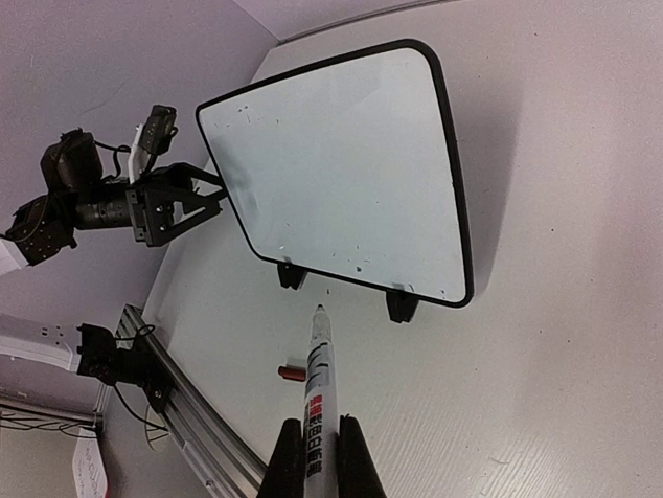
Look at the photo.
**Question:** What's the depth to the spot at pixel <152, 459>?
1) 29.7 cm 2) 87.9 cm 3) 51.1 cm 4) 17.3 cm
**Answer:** 3

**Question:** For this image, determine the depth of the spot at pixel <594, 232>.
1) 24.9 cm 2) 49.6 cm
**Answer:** 1

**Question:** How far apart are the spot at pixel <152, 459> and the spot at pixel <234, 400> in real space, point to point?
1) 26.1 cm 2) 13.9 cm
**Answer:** 1

